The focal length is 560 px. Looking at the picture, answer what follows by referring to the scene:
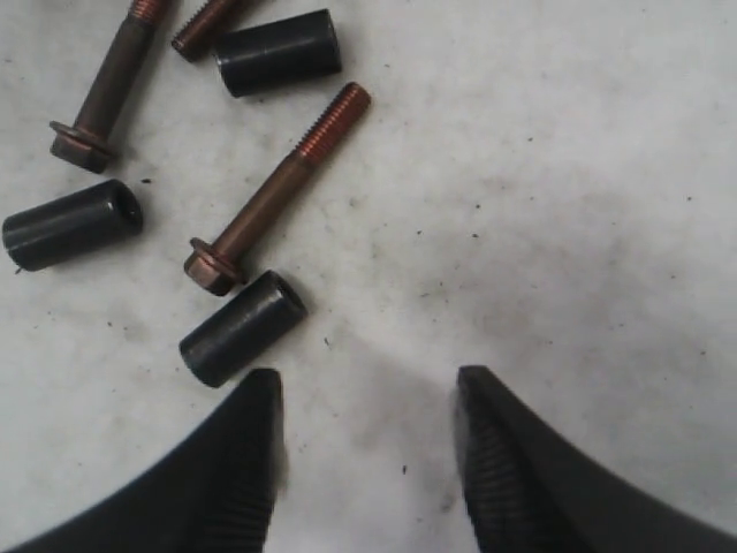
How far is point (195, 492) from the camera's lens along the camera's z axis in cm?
7.2

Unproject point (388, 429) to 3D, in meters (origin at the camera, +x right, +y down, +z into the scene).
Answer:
(0.006, 0.054, 0.172)

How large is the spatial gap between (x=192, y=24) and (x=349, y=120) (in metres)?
0.055

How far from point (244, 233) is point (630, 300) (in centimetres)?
11.6

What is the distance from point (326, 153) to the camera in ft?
0.554

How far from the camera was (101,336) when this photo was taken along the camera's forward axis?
17.8 cm

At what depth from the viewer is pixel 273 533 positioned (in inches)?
6.83

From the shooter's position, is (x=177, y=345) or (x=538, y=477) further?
(x=177, y=345)

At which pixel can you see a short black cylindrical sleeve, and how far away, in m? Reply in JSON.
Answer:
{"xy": [243, 328], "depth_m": 0.160}

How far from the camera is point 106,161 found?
0.172m

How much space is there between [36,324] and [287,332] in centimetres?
8.1

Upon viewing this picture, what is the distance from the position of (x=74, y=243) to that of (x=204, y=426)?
0.331 ft

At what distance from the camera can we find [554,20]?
0.564 feet

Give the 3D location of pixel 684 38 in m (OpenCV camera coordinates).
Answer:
(0.094, -0.064, 0.170)

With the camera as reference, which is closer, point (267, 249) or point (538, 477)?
point (538, 477)

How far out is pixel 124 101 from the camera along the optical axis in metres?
0.174

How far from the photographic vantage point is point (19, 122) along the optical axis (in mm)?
180
